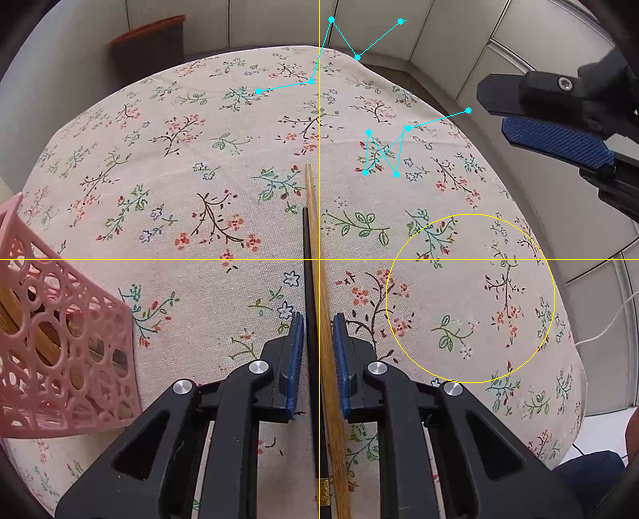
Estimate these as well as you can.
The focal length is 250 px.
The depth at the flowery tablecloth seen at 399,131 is 21.2 centimetres.
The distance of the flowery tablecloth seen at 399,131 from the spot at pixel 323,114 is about 7.7 centimetres.
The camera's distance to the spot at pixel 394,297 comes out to 14.0 centimetres.
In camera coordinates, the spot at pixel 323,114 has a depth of 20.4 centimetres.
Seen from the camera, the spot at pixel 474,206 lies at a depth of 18.6 centimetres.
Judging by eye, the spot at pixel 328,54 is 25.6 centimetres from the camera.
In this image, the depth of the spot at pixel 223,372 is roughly 11.0 centimetres.
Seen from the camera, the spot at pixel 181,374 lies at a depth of 10.5 centimetres.
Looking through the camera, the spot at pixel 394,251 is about 15.2 centimetres away.
